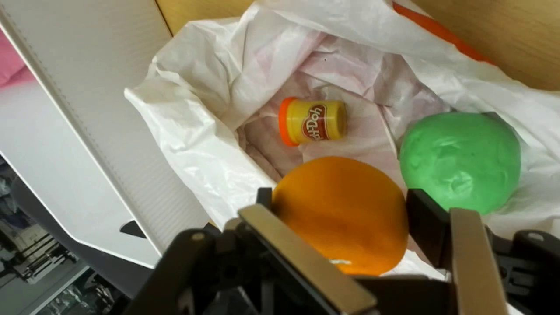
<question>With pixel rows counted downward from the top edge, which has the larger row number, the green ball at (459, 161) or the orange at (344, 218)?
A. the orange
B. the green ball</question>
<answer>A. the orange</answer>
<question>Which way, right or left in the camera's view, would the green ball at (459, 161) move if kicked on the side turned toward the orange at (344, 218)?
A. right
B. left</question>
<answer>A. right</answer>
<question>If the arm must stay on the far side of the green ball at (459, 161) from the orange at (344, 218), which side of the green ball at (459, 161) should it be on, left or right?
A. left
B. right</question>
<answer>B. right</answer>
